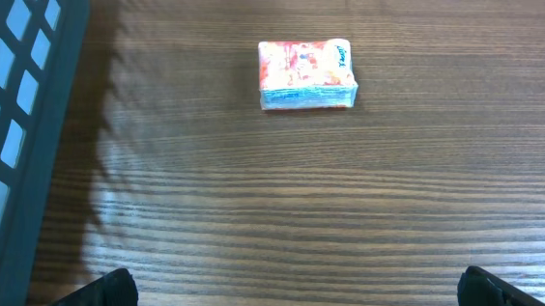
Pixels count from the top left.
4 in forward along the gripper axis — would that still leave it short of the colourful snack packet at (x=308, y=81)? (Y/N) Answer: Y
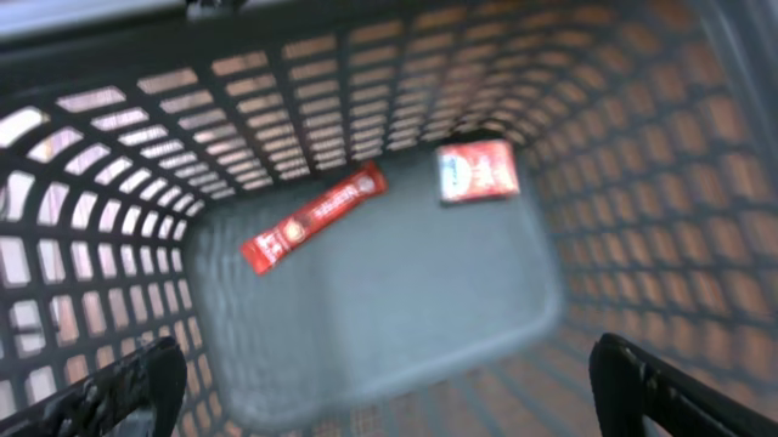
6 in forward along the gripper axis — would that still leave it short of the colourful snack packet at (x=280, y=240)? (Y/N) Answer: Y
